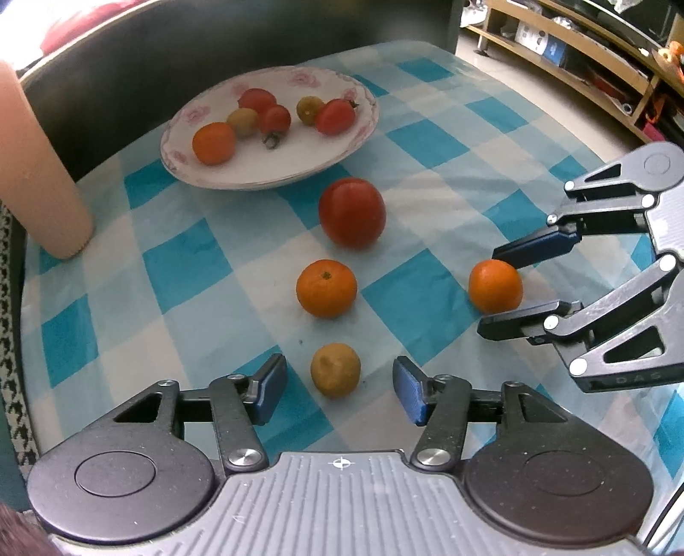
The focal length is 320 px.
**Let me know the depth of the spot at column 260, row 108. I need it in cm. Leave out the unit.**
23.4

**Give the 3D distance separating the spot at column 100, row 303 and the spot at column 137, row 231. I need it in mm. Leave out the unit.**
61

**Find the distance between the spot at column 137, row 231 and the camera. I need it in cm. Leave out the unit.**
20.3

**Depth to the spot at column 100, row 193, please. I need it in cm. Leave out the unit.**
22.6

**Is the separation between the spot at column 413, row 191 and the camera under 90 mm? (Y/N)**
N

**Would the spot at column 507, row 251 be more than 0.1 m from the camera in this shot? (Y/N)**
Y

